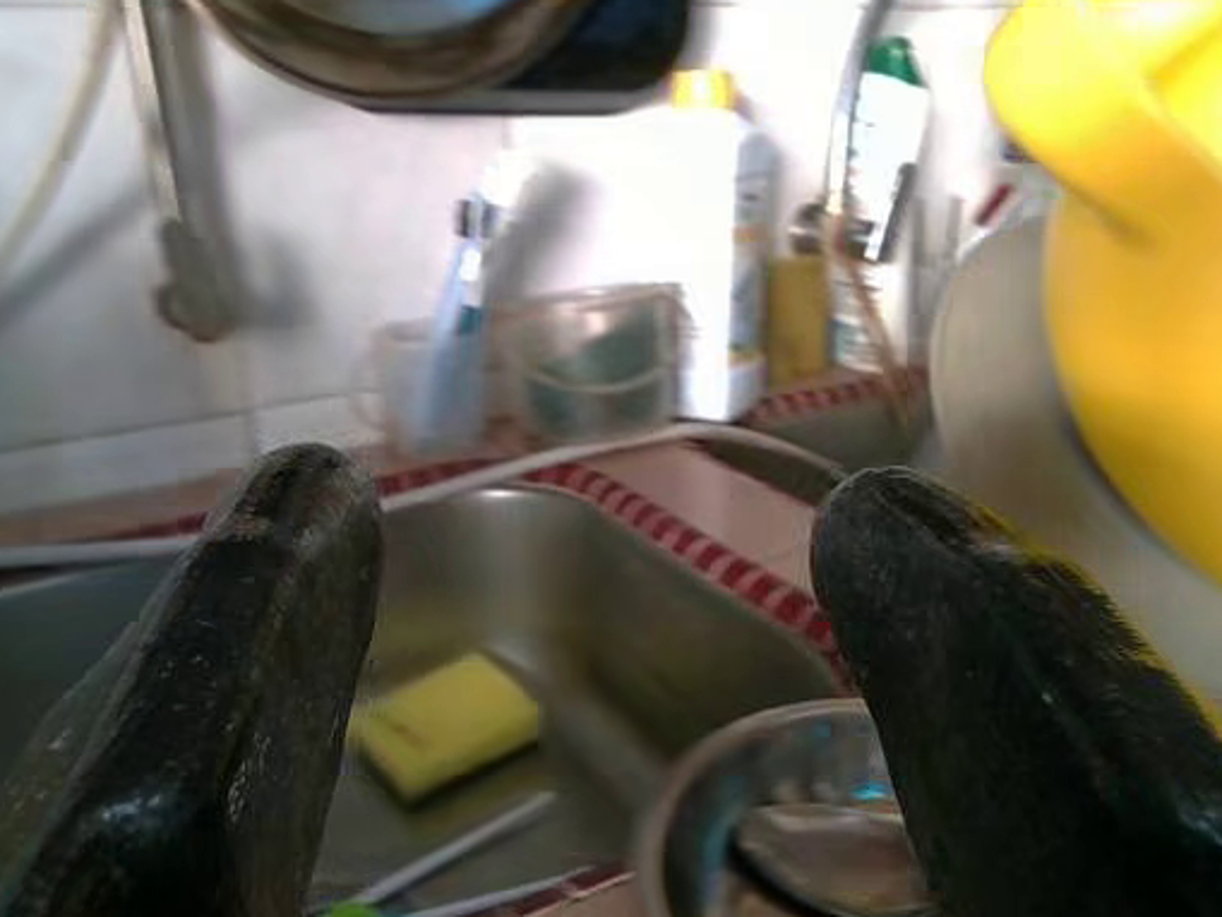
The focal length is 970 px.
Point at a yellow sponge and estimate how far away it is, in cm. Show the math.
Location: (462, 716)
Edges: (372, 762), (520, 688)
Apparent span = sqrt((520 - 372)**2 + (762 - 688)**2) = 165 px
True span ~ 9.6 cm
Distance from the camera = focal length * true span / apparent span = 970 * 9.6 / 165 = 56.4 cm
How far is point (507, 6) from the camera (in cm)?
52.6
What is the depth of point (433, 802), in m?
0.529
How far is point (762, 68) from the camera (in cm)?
70.5
